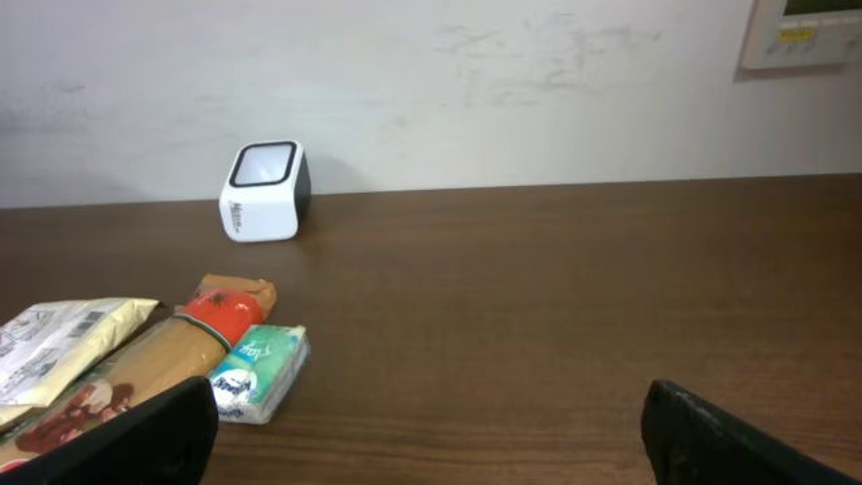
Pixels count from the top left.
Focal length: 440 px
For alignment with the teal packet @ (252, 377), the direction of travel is left.
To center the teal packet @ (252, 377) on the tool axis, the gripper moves 121 mm to the left and 139 mm down.
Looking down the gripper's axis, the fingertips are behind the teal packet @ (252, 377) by 161 mm.
